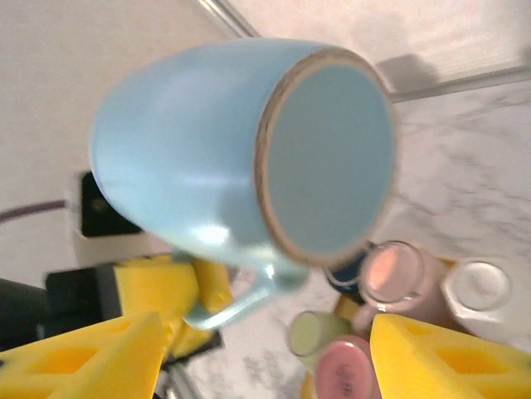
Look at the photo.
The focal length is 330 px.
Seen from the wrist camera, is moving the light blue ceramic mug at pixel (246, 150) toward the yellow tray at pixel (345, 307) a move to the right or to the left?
right

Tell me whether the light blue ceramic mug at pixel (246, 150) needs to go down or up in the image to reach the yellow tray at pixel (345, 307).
down

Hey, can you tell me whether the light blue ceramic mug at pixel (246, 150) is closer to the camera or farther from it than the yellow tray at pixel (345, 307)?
closer

